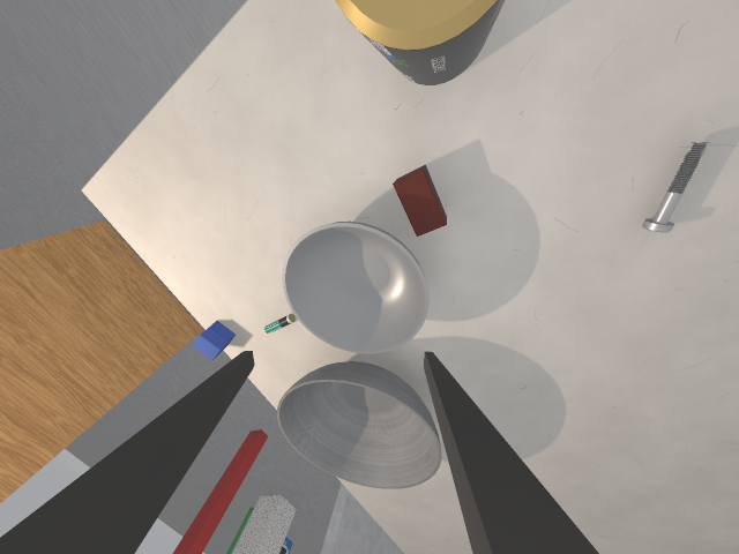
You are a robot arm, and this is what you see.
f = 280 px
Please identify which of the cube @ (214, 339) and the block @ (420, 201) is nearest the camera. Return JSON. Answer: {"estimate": "block"}
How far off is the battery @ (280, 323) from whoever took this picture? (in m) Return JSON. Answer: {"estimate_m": 0.33}
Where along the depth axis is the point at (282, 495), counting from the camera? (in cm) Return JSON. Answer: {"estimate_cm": 221}
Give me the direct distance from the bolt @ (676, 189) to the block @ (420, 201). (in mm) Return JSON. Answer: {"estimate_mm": 162}
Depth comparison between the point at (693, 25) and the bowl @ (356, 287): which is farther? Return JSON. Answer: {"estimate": "bowl @ (356, 287)"}
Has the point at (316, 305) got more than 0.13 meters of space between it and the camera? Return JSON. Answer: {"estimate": true}
